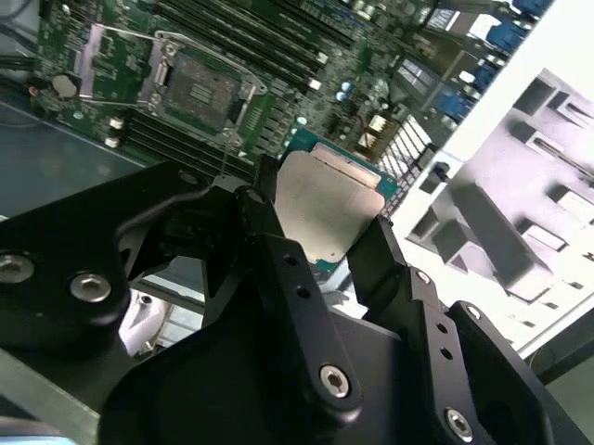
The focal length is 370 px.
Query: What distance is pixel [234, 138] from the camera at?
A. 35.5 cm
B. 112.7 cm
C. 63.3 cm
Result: A.
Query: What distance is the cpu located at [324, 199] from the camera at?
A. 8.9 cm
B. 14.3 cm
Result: B.
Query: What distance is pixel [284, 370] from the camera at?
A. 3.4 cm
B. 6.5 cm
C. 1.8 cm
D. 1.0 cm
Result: B.
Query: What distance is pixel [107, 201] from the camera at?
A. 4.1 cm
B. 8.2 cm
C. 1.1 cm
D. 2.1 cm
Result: B.
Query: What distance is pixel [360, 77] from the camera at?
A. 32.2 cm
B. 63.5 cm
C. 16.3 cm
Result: A.
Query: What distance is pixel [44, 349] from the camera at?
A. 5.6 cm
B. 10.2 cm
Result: A.
